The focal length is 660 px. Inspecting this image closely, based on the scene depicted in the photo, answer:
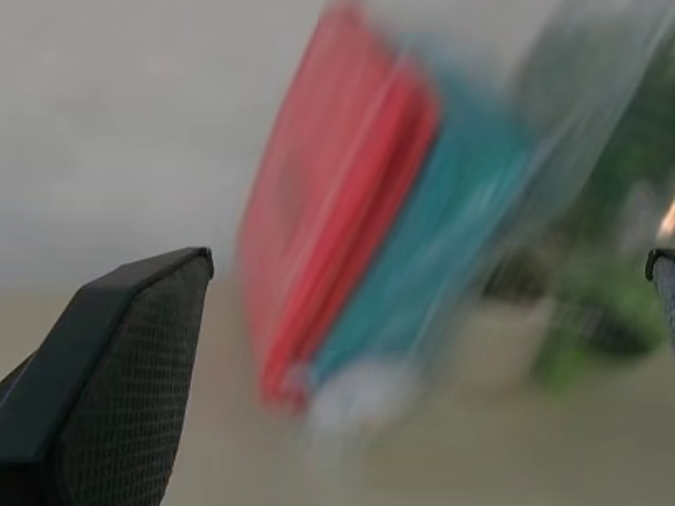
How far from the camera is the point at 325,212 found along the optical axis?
0.358m

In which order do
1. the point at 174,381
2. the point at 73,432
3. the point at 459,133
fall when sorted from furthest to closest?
the point at 459,133
the point at 174,381
the point at 73,432

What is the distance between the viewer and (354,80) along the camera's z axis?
0.358m

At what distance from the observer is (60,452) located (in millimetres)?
61

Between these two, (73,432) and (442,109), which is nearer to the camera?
(73,432)

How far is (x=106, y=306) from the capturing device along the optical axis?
0.246 feet

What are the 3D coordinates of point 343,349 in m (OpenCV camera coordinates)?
(0.004, 0.055, 0.381)

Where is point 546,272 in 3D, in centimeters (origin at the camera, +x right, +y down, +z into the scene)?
(14.1, 1.3, 43.7)

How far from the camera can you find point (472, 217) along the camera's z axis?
1.112 ft

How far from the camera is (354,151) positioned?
1.121ft

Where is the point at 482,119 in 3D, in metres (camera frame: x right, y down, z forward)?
(0.072, -0.067, 0.322)

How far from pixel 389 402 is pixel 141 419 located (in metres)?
0.316

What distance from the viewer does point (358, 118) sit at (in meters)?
0.343

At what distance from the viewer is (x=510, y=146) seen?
0.324 m

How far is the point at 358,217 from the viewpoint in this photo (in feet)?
1.143

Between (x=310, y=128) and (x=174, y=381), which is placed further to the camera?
(x=310, y=128)

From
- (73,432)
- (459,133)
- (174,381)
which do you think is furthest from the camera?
(459,133)

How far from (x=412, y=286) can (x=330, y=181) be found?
0.074 m

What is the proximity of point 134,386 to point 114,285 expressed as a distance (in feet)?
0.041

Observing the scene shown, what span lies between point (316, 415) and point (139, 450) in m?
0.311

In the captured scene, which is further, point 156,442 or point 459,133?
point 459,133

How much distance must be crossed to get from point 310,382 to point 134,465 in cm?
31.3
